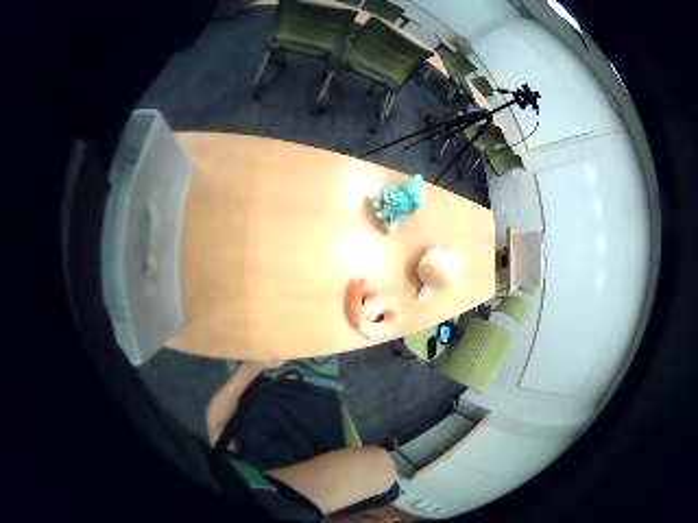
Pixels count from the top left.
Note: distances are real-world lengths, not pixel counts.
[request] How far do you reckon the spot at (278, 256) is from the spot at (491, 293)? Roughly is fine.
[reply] Best guess: 993 millimeters.
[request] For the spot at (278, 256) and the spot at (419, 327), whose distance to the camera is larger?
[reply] The spot at (419, 327) is deeper.
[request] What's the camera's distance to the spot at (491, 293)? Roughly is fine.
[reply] Estimated at 699 millimeters.
